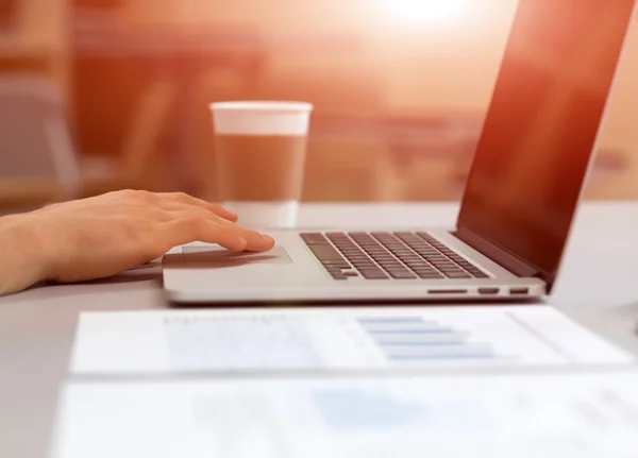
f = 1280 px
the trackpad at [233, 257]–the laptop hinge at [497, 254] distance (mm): 167
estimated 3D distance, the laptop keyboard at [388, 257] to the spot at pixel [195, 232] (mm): 121
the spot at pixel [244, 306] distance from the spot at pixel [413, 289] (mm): 96
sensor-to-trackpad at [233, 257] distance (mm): 805
